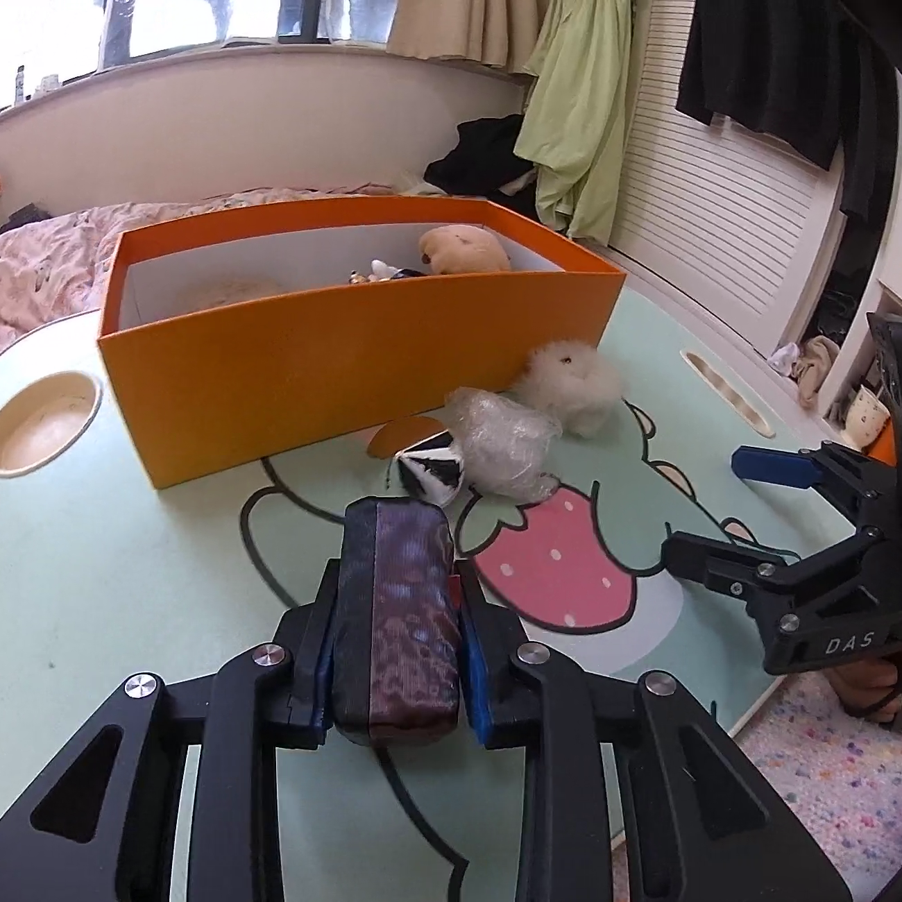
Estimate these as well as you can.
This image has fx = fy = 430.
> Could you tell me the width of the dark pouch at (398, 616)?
About 2.8 cm.
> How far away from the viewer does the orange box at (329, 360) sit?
Roughly 13.6 cm.
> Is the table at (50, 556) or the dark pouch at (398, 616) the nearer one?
The dark pouch sits closer.
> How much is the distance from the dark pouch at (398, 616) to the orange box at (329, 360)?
It's about 8.5 cm.
